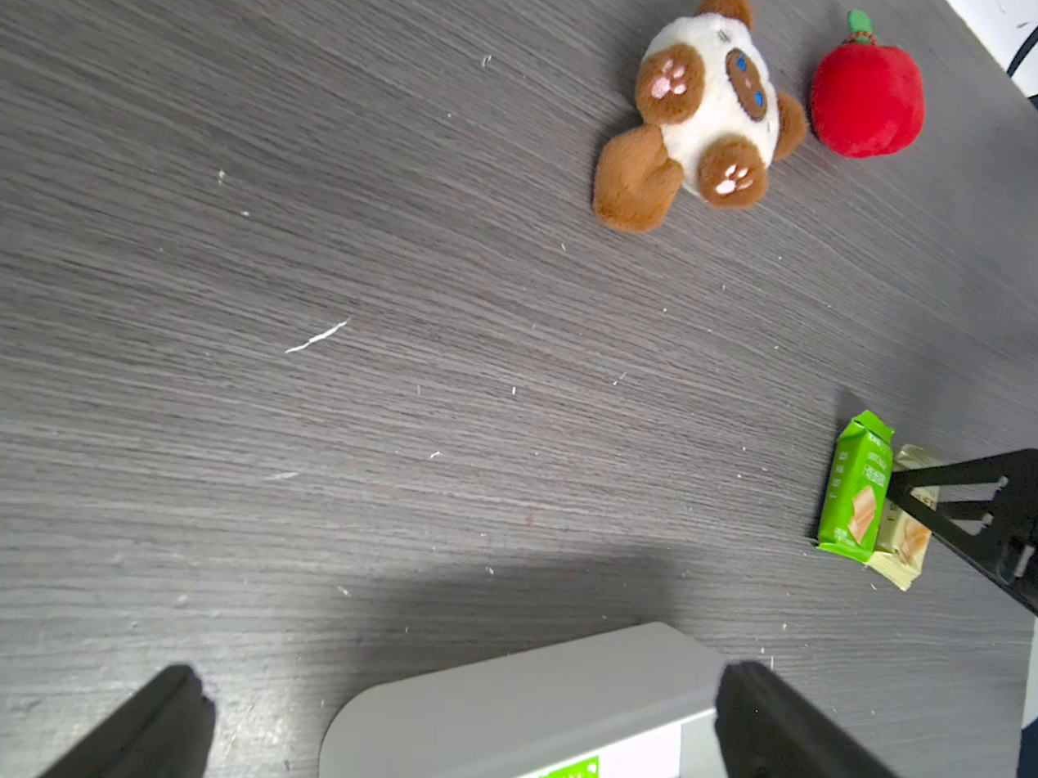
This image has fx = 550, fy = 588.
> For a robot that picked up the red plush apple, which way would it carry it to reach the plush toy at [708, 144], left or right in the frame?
left
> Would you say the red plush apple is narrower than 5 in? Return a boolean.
true
